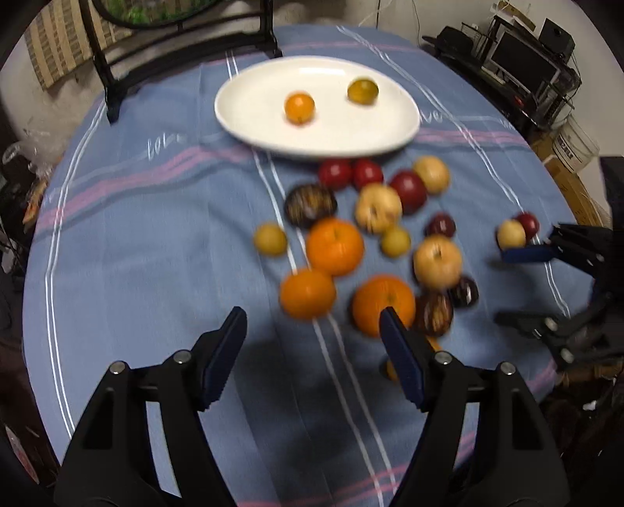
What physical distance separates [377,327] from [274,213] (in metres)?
0.13

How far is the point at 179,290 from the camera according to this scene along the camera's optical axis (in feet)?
0.57

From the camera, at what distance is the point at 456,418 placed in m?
0.04

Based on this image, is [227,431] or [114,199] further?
[114,199]

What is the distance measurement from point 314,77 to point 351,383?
0.39 m

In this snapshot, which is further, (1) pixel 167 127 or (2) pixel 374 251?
(1) pixel 167 127

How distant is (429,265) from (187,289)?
19.6cm

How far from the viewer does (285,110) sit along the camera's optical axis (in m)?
0.24

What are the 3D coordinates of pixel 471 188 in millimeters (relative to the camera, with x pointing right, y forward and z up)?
(195, 240, 71)

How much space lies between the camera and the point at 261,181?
22.2cm

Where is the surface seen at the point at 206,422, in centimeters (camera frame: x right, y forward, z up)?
(-7.9, 13.0, -13.1)

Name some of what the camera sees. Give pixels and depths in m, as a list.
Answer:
- white plate (249,117): 0.253 m
- blue tablecloth (136,234): 0.189 m

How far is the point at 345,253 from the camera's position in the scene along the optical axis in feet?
0.55

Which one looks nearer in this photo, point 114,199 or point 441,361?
point 441,361

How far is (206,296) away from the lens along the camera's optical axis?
173 mm

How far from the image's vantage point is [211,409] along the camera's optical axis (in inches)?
5.35

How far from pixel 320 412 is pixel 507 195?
342 millimetres

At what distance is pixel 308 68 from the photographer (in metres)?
0.30
